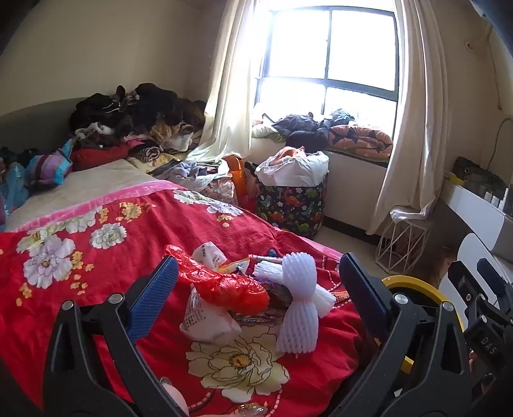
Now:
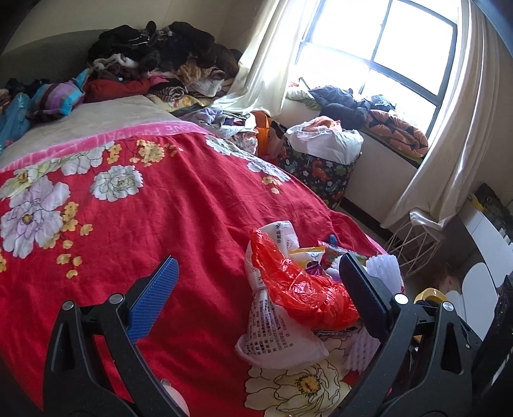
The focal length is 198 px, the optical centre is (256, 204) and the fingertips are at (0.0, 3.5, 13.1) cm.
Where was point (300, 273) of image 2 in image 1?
[202, 270]
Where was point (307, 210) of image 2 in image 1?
[252, 234]
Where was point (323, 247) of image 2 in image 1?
[249, 257]
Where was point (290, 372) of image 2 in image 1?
[224, 350]
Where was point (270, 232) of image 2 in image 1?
[198, 251]
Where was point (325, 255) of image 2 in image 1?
[251, 263]
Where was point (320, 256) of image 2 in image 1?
[246, 264]
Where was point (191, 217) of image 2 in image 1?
[159, 252]
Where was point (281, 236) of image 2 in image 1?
[205, 252]
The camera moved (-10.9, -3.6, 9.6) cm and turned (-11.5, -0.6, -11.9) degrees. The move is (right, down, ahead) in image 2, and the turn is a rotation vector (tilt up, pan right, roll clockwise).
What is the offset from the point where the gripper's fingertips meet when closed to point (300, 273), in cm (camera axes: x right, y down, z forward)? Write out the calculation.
Same point in image 1: (202, 270)
Lens distortion: too large to triangulate
Estimated depth ≈ 12.9 cm
Right of the camera ≈ 3.1 cm
Down from the camera ≈ 4.8 cm
From the fingertips = (right, down, depth) - fingertips = (3.1, 4.8, 12.9) - (0.0, 3.5, 13.1) = (3.1, 1.3, -0.2) cm
Between the fingers? maybe
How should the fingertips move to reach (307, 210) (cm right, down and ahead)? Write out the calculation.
Same point in image 1: (252, 234)
Lens distortion: small
Without the rotation = (252, 234) rotated by (11.5, 0.6, 11.9) degrees = (252, 193)
Parallax in x = 252 - 307 = -55 px
Pixels from centre = 252 - 256 = -4 px
Depth = (focal length · move right - pixels from centre · move ahead) / parallax = (198 · (-10.9) - (-4) · 9.6) / (-55) = (-2158.2 - (-38.4)) / (-55) = -2119.8 / (-55) = 38.5 cm
Right of the camera ≈ 10.2 cm
Down from the camera ≈ 1.2 cm
From the fingertips = (right, down, depth) - fingertips = (10.2, 1.2, 38.5) - (0.0, 3.5, 13.1) = (10.2, -2.3, 25.4) cm
Between the fingers? no
